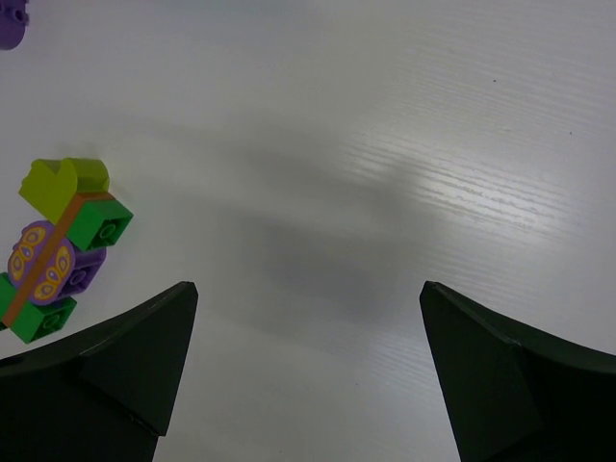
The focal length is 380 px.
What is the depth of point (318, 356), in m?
0.27
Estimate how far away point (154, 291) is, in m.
0.29
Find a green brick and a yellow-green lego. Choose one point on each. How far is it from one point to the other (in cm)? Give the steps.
Green brick: at (101, 221), depth ≈ 26.1 cm
Yellow-green lego: at (52, 182), depth ≈ 26.4 cm
Offset across the image ≈ 4.6 cm
Depth offset = 26.4 - 26.1 = 0.3 cm
Distance = √(offset across the image² + depth offset²) = √(4.6² + 0.3²) = 4.6 cm
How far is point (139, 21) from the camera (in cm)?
26.7
